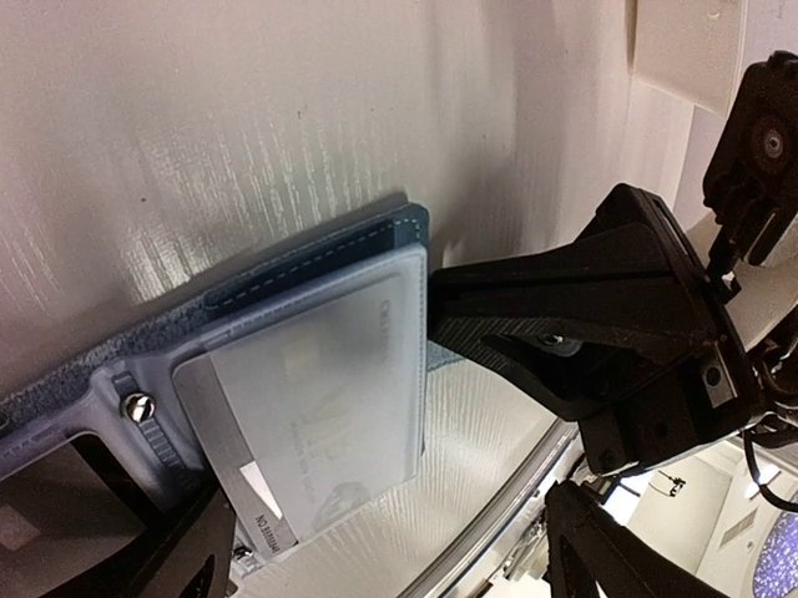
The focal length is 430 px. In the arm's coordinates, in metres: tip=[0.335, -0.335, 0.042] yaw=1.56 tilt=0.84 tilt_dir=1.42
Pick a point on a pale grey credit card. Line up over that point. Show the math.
Pale grey credit card: at (312, 394)
Going straight down, the gripper lands at: (317, 455)
Offset right in the image: about 0.003 m
Offset up in the image: about 0.022 m
Image right, in the arm's axes = (cos(yaw), sin(yaw)) = (cos(1.56), sin(1.56)) = (0.011, 1.000)
Image up, in the arm's axes = (-sin(yaw), cos(yaw)) = (-1.000, 0.011)
Move = offset right * image right + offset up * image up = 0.003 * (0.011, 1.000) + 0.022 * (-1.000, 0.011) = (-0.022, 0.003) m
Goal = tip + move = (0.335, -0.335) + (-0.022, 0.003) = (0.313, -0.332) m
Length of the move = sqrt((-0.022)^2 + 0.003^2) = 0.022 m
Lined up to begin with (within 0.02 m)? 0.022 >= 0.02, so no
